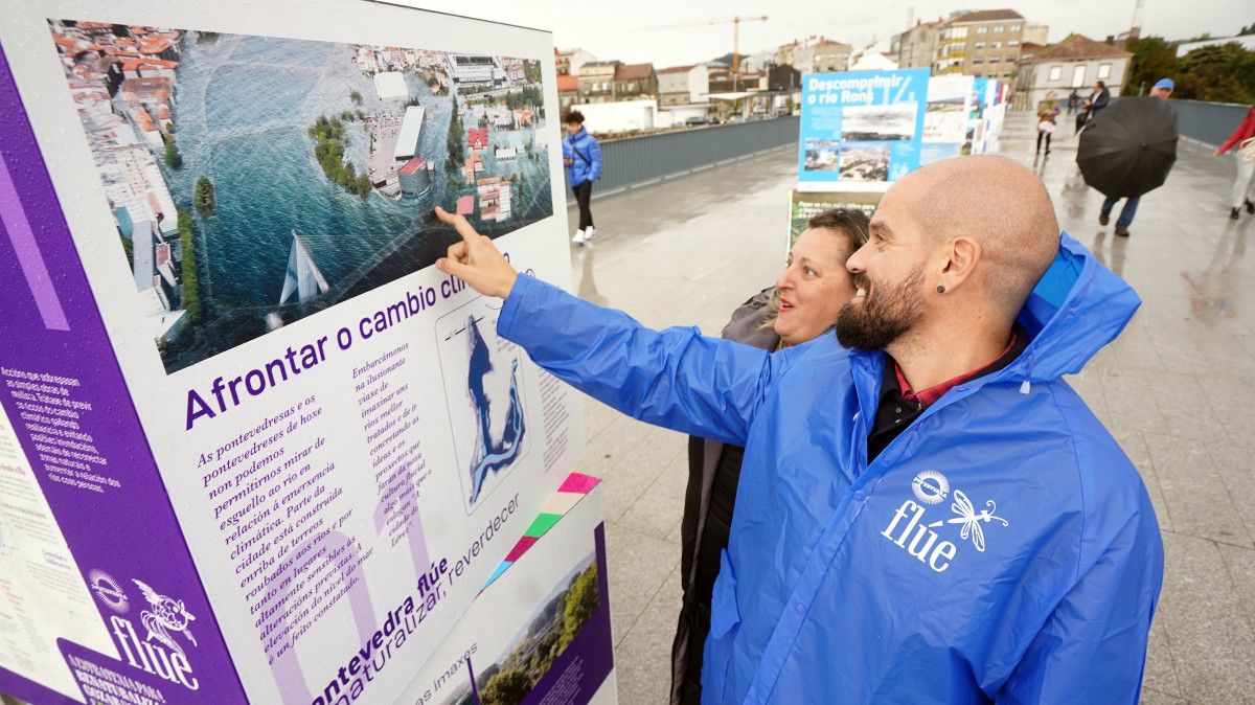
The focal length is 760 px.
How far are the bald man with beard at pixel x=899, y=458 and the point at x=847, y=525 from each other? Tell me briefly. Best guess: 11.4 cm.
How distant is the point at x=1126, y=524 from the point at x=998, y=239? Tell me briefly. They're about 39.9 cm apart.
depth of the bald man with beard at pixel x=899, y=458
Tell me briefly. About 100.9 cm from the camera.
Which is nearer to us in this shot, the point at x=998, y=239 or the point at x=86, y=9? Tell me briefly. Should be the point at x=86, y=9.
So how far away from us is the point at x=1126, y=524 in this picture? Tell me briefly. Close to 88.9 cm.
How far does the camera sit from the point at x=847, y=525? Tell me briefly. 101.8 cm from the camera.
